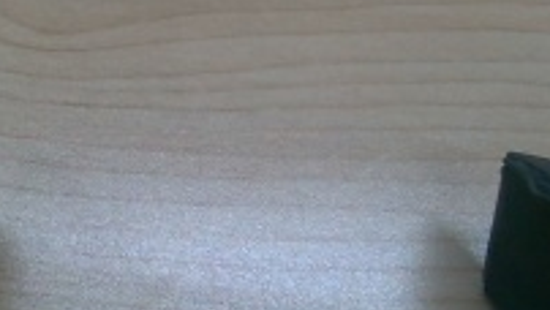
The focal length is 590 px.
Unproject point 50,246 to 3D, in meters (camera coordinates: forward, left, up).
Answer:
(0.100, 0.040, -0.016)

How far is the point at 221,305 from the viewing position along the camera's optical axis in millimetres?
101

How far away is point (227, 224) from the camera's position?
0.107m

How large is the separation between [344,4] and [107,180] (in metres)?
0.065

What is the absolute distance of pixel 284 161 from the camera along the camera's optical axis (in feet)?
0.375

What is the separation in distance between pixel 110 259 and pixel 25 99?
38 millimetres

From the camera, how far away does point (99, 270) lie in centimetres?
10.0

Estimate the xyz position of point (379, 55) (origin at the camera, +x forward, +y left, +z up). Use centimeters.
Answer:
(12.8, -2.1, 2.1)

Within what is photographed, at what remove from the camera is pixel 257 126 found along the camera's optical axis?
11.7cm

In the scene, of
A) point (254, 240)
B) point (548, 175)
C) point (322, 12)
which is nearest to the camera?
point (548, 175)

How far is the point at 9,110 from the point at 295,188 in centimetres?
5.8

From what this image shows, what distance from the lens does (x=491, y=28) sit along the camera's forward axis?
135mm

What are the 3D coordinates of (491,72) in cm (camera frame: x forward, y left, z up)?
(13.0, -4.3, 1.7)

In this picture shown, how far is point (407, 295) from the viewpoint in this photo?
0.107 metres

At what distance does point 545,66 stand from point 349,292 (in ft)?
0.215

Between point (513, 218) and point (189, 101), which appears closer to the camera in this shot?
point (513, 218)

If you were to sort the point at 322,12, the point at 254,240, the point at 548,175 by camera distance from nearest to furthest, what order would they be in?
the point at 548,175 < the point at 254,240 < the point at 322,12

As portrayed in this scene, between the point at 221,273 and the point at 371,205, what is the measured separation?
0.031 metres

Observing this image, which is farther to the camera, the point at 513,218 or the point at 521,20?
the point at 521,20

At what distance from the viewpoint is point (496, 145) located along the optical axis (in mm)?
122

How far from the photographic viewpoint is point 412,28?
0.435 feet

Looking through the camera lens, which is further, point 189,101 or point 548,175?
point 189,101

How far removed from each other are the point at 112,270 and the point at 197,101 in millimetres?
37
